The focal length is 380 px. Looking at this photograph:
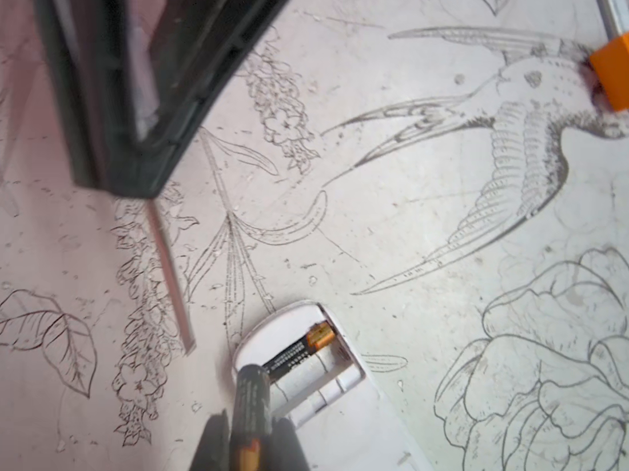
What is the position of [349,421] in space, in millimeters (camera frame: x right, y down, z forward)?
(13, 77, 178)

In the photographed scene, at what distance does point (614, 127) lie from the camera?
22.5cm

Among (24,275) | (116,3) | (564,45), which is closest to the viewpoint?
(116,3)

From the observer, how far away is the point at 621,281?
21.8cm

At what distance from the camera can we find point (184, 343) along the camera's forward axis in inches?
7.39

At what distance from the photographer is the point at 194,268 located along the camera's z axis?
191 mm

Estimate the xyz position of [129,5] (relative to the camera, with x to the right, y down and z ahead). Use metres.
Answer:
(-0.041, -0.048, 0.079)

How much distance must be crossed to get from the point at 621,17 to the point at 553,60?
0.135 feet

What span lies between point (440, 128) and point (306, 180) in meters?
0.075

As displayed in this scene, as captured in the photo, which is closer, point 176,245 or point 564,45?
point 176,245

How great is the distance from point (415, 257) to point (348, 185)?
4.8 cm

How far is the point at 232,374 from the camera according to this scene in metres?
0.187

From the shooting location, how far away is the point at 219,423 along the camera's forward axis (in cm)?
8.7

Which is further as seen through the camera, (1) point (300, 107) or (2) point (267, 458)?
(1) point (300, 107)

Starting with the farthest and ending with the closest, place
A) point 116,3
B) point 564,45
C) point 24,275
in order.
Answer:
point 564,45 > point 24,275 > point 116,3

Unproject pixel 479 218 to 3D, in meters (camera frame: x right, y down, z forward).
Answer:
(0.081, -0.009, 0.212)

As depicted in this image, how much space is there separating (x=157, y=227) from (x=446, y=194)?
15.0 centimetres

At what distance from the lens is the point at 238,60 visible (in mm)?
101

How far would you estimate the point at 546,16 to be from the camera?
8.92 inches

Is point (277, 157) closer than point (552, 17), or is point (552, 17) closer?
point (277, 157)

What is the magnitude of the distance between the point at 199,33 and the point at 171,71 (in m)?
0.013

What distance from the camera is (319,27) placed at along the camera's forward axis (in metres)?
0.211

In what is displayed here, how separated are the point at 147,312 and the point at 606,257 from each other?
22.9cm
